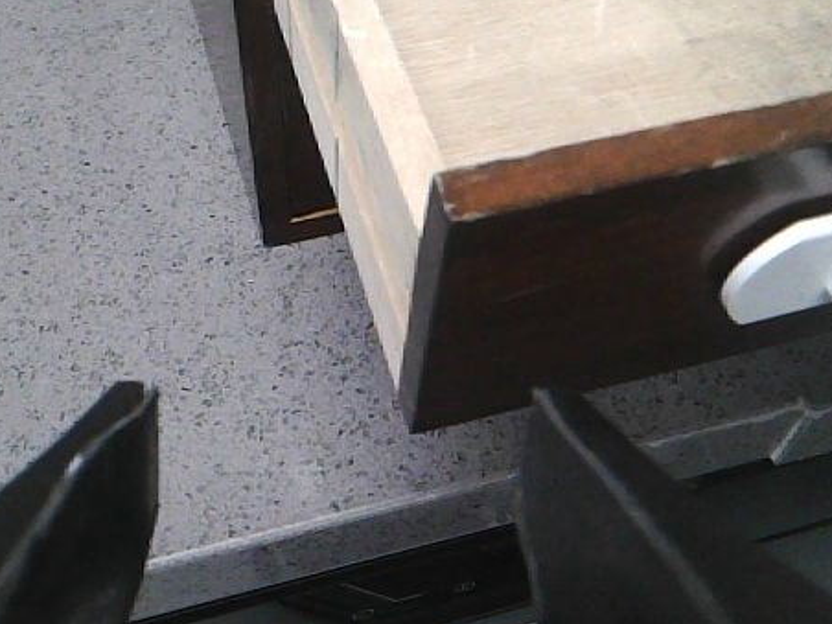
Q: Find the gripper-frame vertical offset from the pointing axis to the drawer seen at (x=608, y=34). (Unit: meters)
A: Move the gripper 0.022 m up.
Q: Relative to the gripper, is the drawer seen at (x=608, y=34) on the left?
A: No
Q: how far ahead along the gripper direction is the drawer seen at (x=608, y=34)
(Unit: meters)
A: The drawer seen at (x=608, y=34) is 0.165 m ahead.
